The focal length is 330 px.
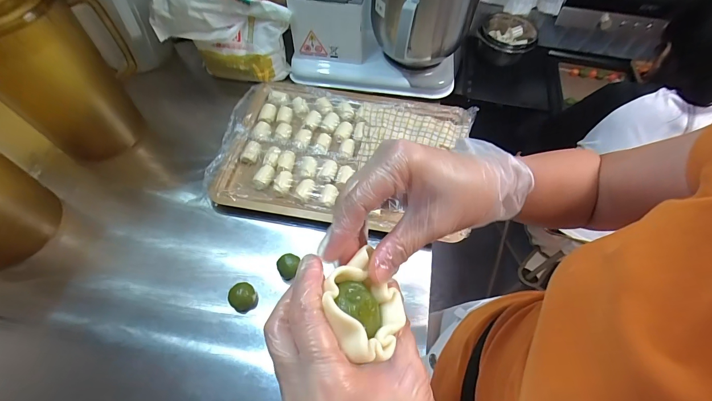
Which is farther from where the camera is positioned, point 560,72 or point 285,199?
point 560,72

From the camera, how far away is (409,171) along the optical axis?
189 mm

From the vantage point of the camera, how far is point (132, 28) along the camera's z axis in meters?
0.723

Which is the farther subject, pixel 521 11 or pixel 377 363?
pixel 521 11

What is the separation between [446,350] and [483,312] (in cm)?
6.3

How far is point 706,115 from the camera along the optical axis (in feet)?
2.598

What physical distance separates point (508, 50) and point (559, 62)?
0.886ft

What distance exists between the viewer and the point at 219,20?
739 mm

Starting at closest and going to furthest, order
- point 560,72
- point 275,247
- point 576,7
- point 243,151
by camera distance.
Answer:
point 243,151 → point 275,247 → point 576,7 → point 560,72

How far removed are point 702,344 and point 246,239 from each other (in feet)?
3.320

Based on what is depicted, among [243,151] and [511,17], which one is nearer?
[243,151]

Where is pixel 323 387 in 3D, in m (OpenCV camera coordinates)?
(-0.014, 0.083, 0.147)

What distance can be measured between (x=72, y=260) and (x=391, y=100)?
2.400 ft

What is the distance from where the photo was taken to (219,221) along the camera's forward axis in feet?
3.148

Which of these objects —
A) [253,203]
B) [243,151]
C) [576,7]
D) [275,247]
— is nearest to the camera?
[253,203]

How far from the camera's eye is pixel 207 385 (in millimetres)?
480

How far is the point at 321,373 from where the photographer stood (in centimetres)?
15.0

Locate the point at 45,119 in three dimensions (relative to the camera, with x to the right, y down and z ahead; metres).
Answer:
(-0.581, -0.151, 0.620)

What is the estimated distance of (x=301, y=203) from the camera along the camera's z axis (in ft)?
2.028

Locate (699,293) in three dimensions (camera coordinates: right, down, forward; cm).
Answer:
(16.6, 4.5, 16.0)

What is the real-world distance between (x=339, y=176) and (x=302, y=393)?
0.504 m

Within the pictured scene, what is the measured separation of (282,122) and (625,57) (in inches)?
73.66

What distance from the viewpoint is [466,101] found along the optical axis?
1.408 m
